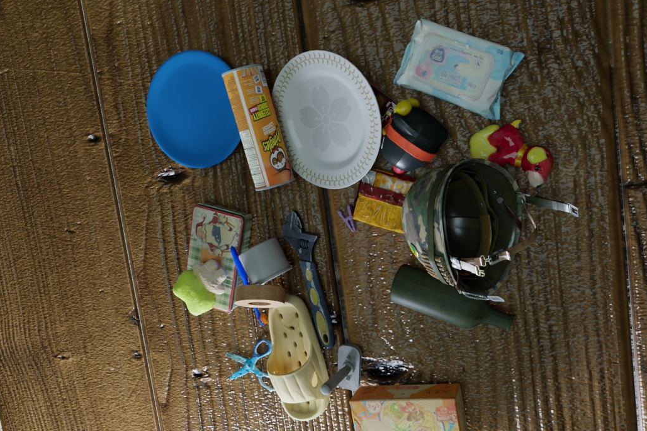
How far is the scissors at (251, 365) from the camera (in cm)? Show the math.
Edge pixels: (266, 339), (266, 389)
Real span across the view ≈ 10.4 cm
Span in pixels = 389 - 339 = 50 px
Focal length ≈ 580 px
Depth = focal length * real span / span in pixels = 580 * 10.4 / 50 = 120.6 cm
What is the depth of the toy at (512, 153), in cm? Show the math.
Edge pixels: (474, 134), (550, 171)
Real span across the view ≈ 13.7 cm
Span in pixels = sqrt((550 - 474)^2 + (171 - 134)^2) = 85 px
Depth = focal length * real span / span in pixels = 580 * 13.7 / 85 = 93.5 cm
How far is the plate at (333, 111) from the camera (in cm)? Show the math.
Edge pixels: (328, 51), (329, 189)
Real span across the view ≈ 24.3 cm
Span in pixels = sqrt((329 - 328)^2 + (189 - 51)^2) = 138 px
Depth = focal length * real span / span in pixels = 580 * 24.3 / 138 = 102.1 cm
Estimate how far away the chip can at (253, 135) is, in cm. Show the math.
Edge pixels: (239, 67), (275, 187)
Real span across the view ≈ 22.7 cm
Span in pixels = sqrt((275 - 239)^2 + (187 - 67)^2) = 125 px
Depth = focal length * real span / span in pixels = 580 * 22.7 / 125 = 105.3 cm
